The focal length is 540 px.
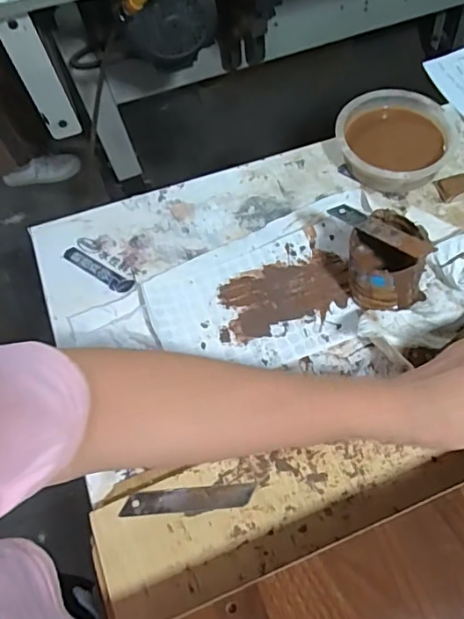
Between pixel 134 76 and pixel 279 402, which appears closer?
pixel 279 402

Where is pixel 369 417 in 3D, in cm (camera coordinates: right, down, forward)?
(9.5, 7.2, 35.4)

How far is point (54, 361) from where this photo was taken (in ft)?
1.055

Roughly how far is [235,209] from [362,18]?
1.205 meters

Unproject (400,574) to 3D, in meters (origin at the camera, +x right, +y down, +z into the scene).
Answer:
(0.109, 0.168, 0.332)

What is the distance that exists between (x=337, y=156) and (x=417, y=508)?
1.378 ft

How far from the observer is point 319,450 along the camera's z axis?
43.1 cm

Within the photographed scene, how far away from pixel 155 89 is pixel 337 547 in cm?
127.2

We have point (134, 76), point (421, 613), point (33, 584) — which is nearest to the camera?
point (421, 613)

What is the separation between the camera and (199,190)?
59.6cm

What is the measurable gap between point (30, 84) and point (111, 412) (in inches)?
28.58

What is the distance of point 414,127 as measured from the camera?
58.6cm

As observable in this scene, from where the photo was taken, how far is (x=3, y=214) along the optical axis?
1.789 metres

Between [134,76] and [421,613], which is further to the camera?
[134,76]

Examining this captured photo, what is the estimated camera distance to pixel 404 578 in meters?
0.331

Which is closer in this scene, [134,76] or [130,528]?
[130,528]

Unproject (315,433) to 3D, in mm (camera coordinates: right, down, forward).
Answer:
(59, 84, 366)

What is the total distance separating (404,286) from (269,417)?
184 mm

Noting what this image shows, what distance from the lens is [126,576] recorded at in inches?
15.91

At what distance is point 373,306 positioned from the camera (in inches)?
19.03

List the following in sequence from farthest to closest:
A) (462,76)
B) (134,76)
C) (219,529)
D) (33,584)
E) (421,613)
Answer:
(134,76)
(462,76)
(33,584)
(219,529)
(421,613)

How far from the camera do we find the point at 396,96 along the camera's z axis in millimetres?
585

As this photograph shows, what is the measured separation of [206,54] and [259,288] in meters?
1.026
